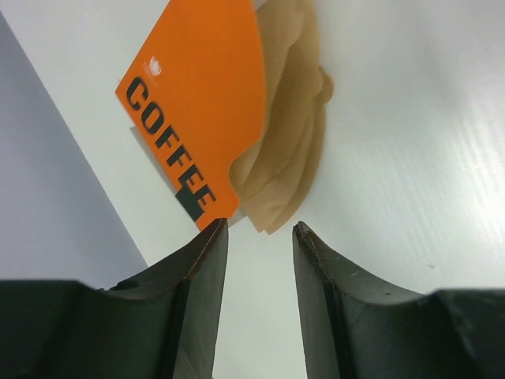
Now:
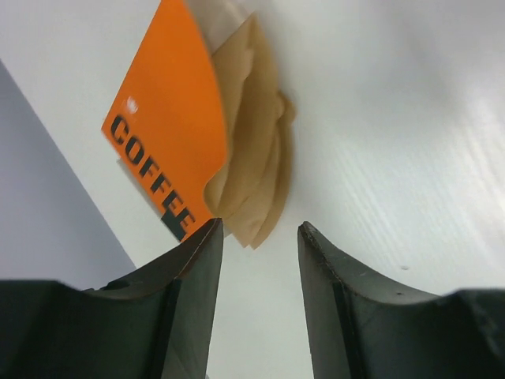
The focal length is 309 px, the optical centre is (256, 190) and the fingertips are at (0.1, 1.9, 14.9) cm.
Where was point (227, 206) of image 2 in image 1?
[250, 186]
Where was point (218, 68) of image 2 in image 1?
[262, 28]
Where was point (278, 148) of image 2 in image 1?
[311, 127]
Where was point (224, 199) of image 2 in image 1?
[250, 177]
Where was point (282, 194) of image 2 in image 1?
[308, 178]
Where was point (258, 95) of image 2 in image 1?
[300, 67]
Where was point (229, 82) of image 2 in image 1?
[272, 47]
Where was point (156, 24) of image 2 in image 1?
out of view
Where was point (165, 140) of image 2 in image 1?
[190, 108]
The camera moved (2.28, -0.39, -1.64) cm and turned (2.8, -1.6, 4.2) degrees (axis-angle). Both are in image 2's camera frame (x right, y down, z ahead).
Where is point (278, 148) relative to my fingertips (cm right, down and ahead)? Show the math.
Same point in image 1: (311, 127)
Lens distortion: small
Corrected for the turn = (311, 127) rotated by (-2.8, 1.6, -4.2) degrees = (315, 138)
Disparity in x = 315 - 278 = 37 px
Pixels from centre = 315 - 256 = 59 px
Depth = (focal length * move right - pixels from centre * move ahead) / disparity = (309 * 2.28 - 59 * (-1.64)) / 37 = (704.52 - (-96.76)) / 37 = 801.28 / 37 = 21.7 cm
Right of the camera = (x - centre x) * depth / focal length = (278 - 256) * 21.7 / 309 = 1.5 cm
Down from the camera = (y - centre y) * depth / focal length = (148 - 190) * 21.7 / 309 = -2.9 cm
From the fingertips = (right, down, depth) - fingertips = (1.5, -2.9, 21.7) - (0.1, 1.9, 14.9) = (1.4, -4.8, 6.8) cm
Would the fingertips close on that exact spot? no
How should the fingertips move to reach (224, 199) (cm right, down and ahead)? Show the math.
Same point in image 1: (250, 177)
Lens distortion: small
Corrected for the turn = (250, 177) rotated by (-2.8, 1.6, -4.2) degrees = (258, 192)
Disparity in x = 258 - 224 = 34 px
Pixels from centre = 258 - 256 = 2 px
Depth = (focal length * move right - pixels from centre * move ahead) / disparity = (309 * 2.28 - 2 * (-1.64)) / 34 = (704.52 - (-3.28)) / 34 = 707.8 / 34 = 20.8 cm
Right of the camera = (x - centre x) * depth / focal length = (224 - 256) * 20.8 / 309 = -2.2 cm
Down from the camera = (y - centre y) * depth / focal length = (199 - 190) * 20.8 / 309 = 0.6 cm
From the fingertips = (right, down, depth) - fingertips = (-2.2, 0.6, 20.8) - (0.1, 1.9, 14.9) = (-2.3, -1.3, 5.9) cm
Would the fingertips close on that exact spot? no
